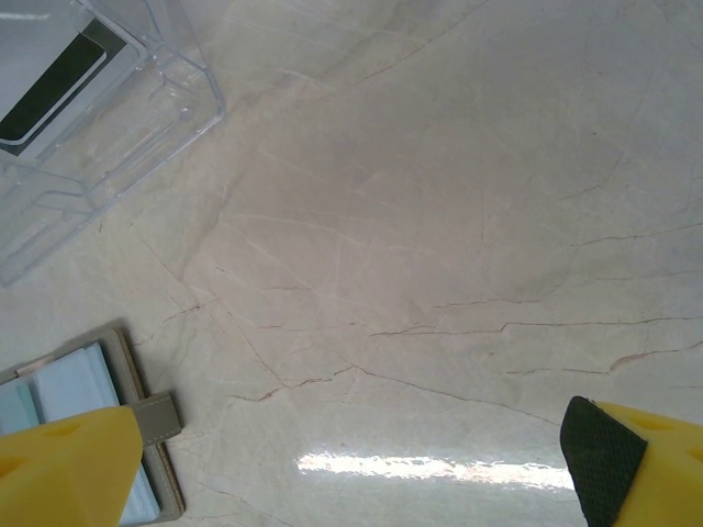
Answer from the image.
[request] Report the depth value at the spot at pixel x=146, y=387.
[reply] 225 millimetres
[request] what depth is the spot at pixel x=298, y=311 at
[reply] 183 millimetres
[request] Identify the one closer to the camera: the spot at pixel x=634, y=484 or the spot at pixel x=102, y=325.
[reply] the spot at pixel x=634, y=484
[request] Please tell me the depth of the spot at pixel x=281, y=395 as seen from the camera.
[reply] 190 millimetres
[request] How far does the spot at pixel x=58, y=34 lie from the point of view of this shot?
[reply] 160 millimetres
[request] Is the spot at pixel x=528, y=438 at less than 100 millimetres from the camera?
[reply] nope
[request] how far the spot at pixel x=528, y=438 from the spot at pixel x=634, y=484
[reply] 83 millimetres
